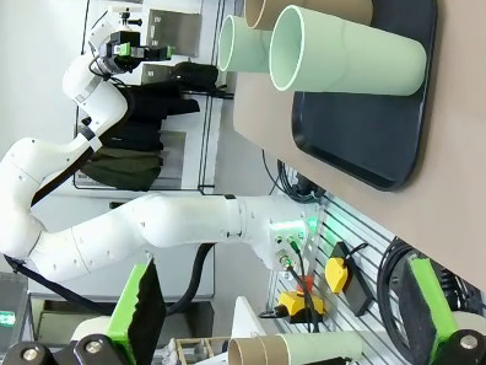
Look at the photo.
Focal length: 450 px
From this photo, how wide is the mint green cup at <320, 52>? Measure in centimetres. 7.1 centimetres
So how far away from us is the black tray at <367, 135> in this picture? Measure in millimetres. 579 millimetres
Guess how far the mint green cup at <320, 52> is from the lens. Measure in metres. 0.409 metres
